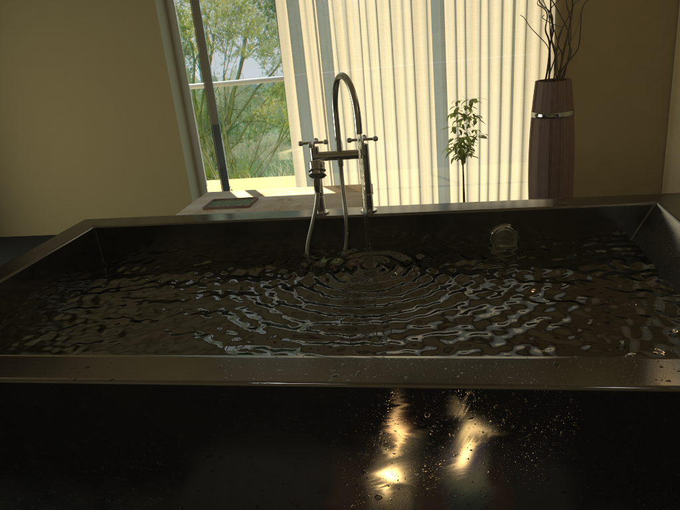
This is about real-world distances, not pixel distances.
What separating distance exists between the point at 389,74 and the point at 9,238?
11.0 ft

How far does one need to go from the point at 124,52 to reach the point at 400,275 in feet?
10.8

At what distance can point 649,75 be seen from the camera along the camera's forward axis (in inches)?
143

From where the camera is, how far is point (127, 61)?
13.6ft

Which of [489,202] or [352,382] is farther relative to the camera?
[489,202]

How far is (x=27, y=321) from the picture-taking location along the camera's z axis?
167 cm

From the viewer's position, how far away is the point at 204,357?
115 cm

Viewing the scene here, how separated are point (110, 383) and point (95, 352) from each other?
15.4 inches

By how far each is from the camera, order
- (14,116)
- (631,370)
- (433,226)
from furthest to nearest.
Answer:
(14,116) → (433,226) → (631,370)

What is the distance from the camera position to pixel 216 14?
4.11 m

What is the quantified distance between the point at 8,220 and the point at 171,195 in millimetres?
1470

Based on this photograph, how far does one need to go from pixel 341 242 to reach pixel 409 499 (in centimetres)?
102

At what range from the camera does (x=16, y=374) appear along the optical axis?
1159 mm

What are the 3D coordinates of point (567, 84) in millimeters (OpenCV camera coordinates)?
(1174, -836, 3039)

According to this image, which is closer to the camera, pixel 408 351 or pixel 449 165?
pixel 408 351

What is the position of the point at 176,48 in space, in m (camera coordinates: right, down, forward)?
(-1.17, -1.42, 4.23)

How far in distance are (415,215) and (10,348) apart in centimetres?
121

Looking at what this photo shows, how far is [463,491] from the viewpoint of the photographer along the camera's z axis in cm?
106

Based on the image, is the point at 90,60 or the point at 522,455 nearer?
the point at 522,455

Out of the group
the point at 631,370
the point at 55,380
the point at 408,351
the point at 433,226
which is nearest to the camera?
the point at 631,370

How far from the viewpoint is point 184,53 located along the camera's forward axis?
4.24 metres

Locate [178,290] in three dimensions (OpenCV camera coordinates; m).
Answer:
(-0.48, 0.13, 1.77)

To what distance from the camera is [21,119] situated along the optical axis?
446cm
